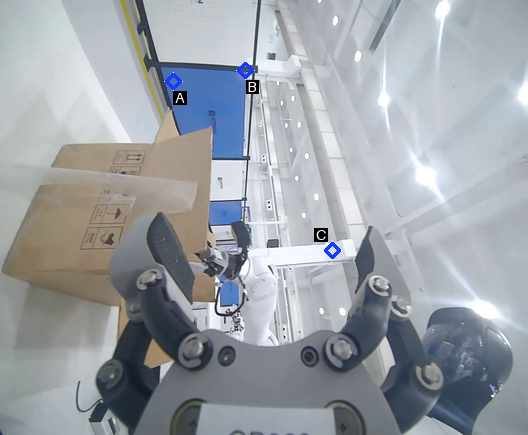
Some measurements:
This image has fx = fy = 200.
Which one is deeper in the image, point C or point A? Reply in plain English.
In terms of distance to the camera, between point A and point C the larger belongs to point C.
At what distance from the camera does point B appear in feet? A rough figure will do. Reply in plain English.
Seen from the camera, point B lies at a depth of 7 ft.
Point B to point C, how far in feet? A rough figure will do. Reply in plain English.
The distance separating point B and point C is roughly 13 ft.
